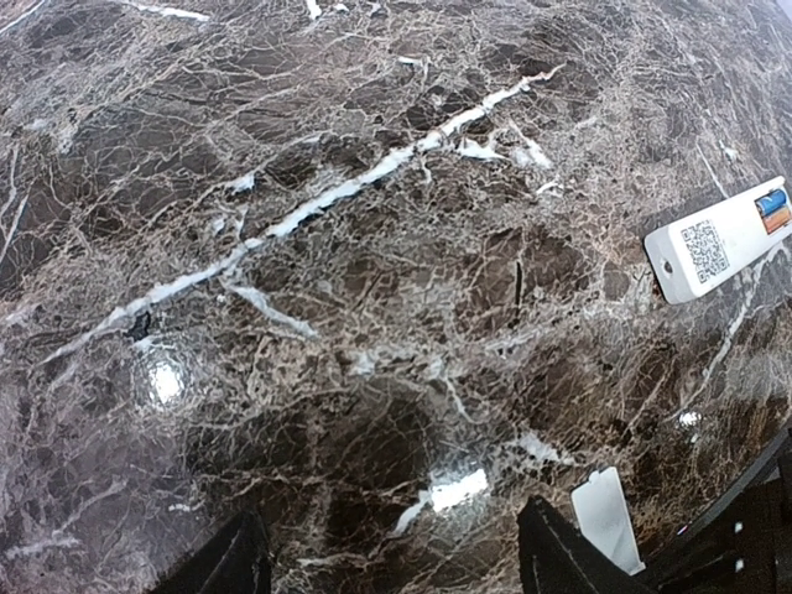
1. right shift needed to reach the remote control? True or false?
True
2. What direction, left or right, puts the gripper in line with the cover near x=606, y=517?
Right
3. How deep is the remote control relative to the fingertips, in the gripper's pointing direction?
9.4 centimetres
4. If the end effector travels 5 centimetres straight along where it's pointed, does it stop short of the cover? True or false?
False
